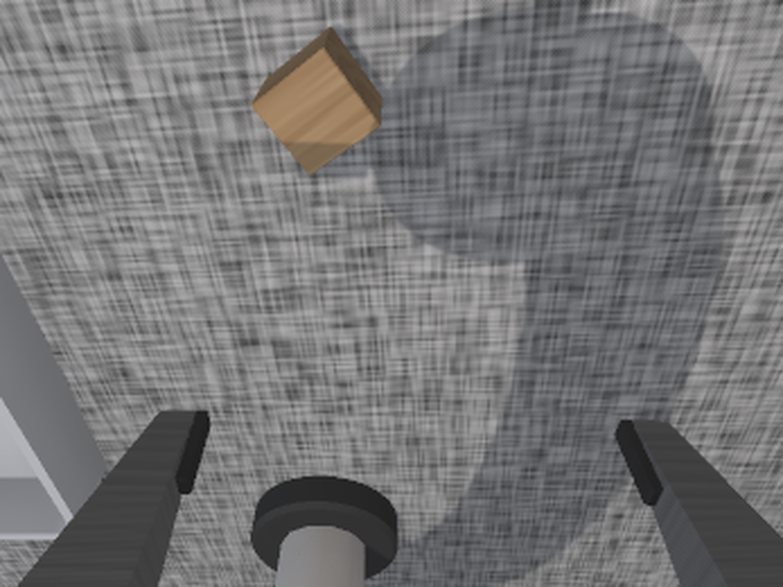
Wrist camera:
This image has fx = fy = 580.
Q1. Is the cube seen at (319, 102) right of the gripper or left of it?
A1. Left

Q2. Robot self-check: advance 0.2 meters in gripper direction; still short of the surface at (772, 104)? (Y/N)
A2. N

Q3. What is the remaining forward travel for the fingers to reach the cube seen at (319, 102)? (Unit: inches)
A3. Roughly 4.2 inches

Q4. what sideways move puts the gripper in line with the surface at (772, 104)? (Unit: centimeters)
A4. Right 13.4 centimeters

